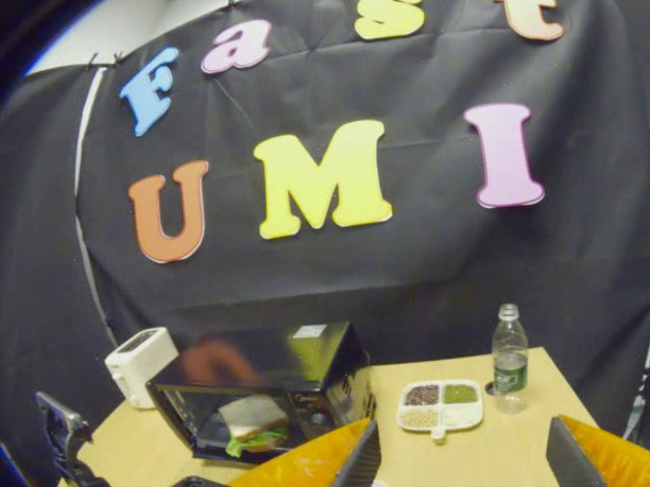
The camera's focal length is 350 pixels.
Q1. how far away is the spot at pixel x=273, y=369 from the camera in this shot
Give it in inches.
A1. Seen from the camera, the spot at pixel x=273, y=369 lies at a depth of 18.5 in.

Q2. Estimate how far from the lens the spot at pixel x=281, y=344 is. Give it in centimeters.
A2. From the lens, the spot at pixel x=281, y=344 is about 55.9 cm away.

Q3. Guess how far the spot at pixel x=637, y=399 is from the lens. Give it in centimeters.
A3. The spot at pixel x=637, y=399 sits 61.8 cm from the camera.

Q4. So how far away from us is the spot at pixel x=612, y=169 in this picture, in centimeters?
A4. The camera sees the spot at pixel x=612, y=169 at a depth of 60.2 cm.

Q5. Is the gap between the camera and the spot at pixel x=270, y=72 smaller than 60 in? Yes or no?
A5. Yes.

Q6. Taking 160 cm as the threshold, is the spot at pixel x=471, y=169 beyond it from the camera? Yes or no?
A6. No.

